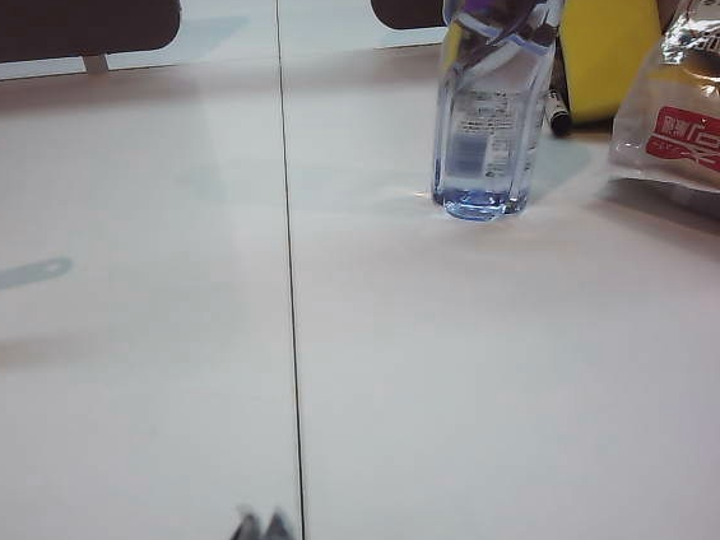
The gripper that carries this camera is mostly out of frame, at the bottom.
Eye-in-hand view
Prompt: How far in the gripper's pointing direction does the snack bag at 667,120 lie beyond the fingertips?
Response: about 275 mm

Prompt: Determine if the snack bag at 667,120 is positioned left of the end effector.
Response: no

